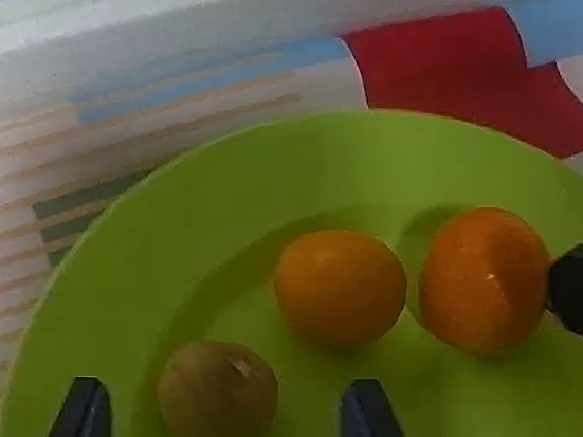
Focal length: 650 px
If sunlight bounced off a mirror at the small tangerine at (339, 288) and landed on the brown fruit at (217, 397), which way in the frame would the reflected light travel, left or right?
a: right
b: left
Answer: b: left
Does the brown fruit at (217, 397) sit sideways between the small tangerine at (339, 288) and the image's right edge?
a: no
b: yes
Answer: a: no
